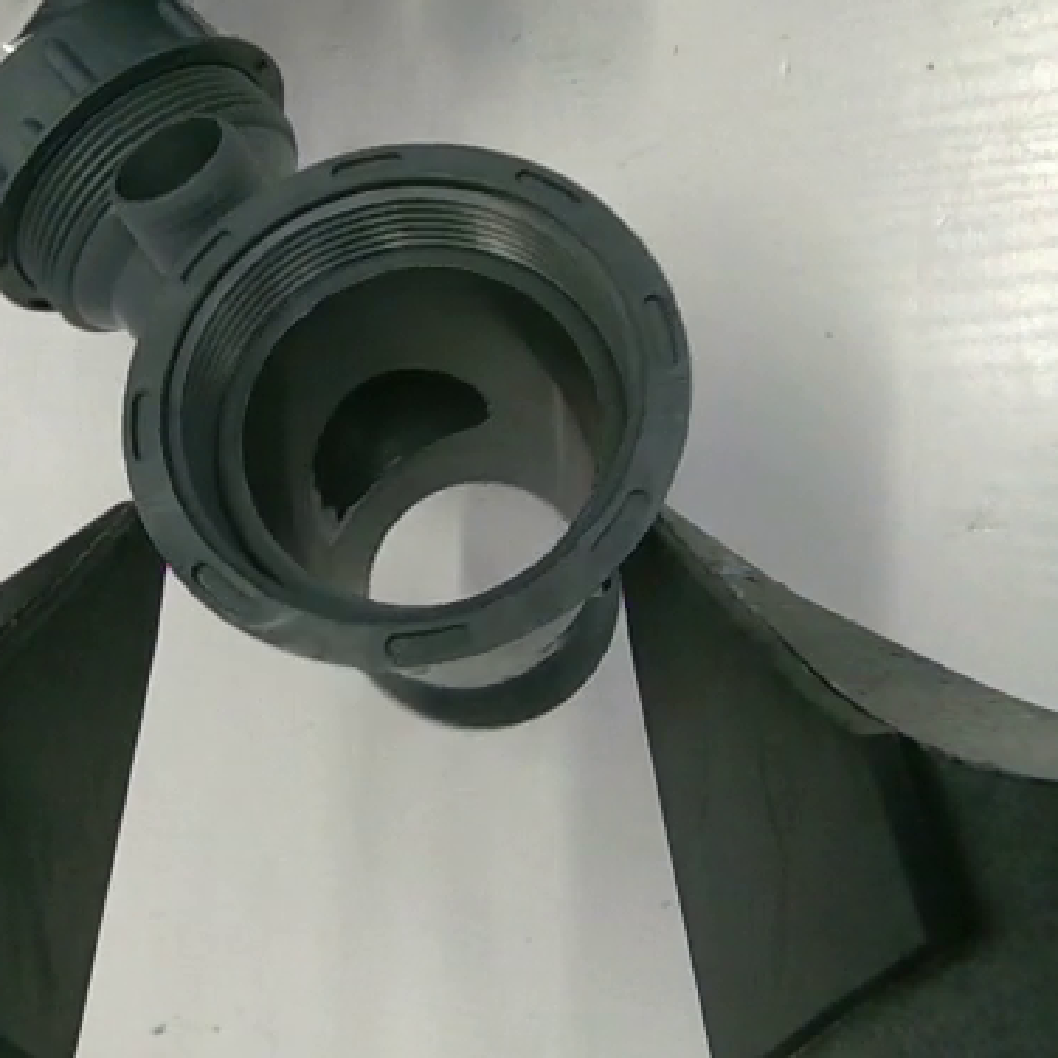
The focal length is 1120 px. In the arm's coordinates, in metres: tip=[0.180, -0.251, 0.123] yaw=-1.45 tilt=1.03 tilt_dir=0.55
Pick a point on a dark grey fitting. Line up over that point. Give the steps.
Dark grey fitting: pixel (381, 327)
Where the gripper would land: (380, 531)
Offset right in the picture ≈ 0.004 m
Offset up in the picture ≈ 0.027 m
Picture right, in the arm's axes = (cos(yaw), sin(yaw)) = (cos(-1.45), sin(-1.45)) = (0.121, -0.993)
Picture up, in the arm's axes = (-sin(yaw), cos(yaw)) = (0.993, 0.121)
Move = offset right × picture right + offset up × picture up = 0.004 × (0.121, -0.993) + 0.027 × (0.993, 0.121) = (0.027, -0.001) m
Target = tip + move = (0.180, -0.251) + (0.027, -0.001) = (0.207, -0.252) m
Length of the move = √(0.027² + (-0.001)²) = 0.027 m
Already lined up (within 0.02 m)? 0.027 ≥ 0.02, so no
